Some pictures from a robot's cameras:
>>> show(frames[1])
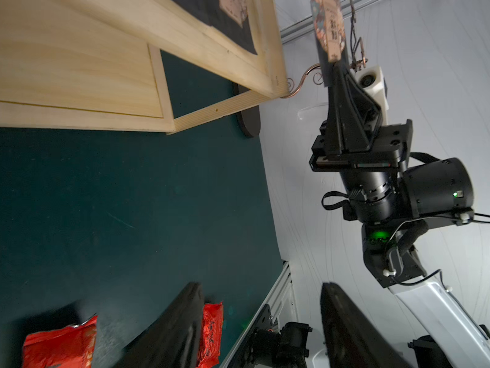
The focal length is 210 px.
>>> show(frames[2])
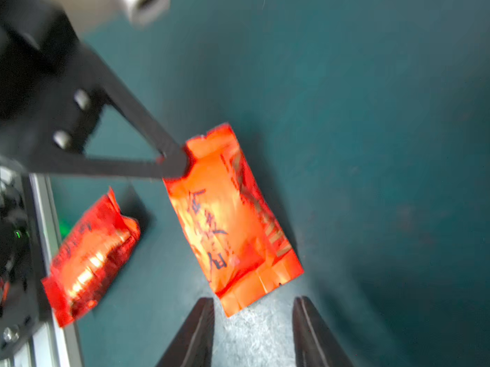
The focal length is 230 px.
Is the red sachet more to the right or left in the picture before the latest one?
left
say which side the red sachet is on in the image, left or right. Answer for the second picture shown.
left
